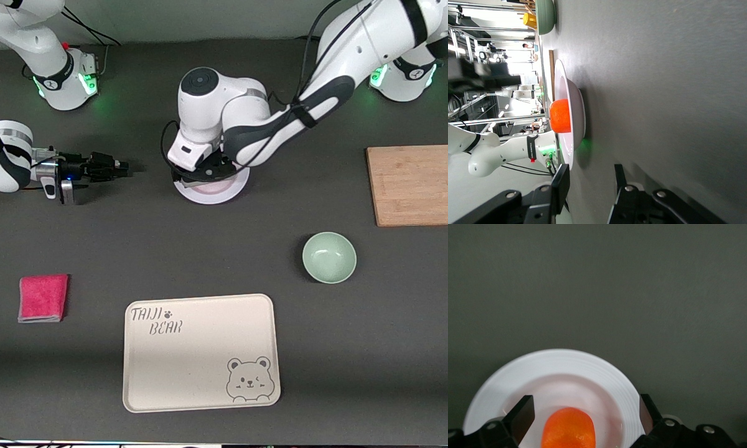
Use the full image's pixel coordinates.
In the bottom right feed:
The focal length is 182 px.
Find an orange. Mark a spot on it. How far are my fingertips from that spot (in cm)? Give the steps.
Where the fingertips would meet: at (587, 406), depth ≈ 16.4 cm
Orange: at (569, 431), depth ≈ 19.6 cm
Ahead = object depth - fingertip depth = 19.6 - 16.4 = 3.2 cm
Right of the fingertips ≈ -2.2 cm
Down from the fingertips ≈ 4.0 cm
Total distance = √(ahead² + right² + down²) = √(3.2² + (-2.2)² + 4.0²) = 5.6 cm
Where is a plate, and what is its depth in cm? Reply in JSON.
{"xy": [565, 359], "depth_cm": 22.0}
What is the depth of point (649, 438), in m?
0.086
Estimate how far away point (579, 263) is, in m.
0.242
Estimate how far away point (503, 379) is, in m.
0.213
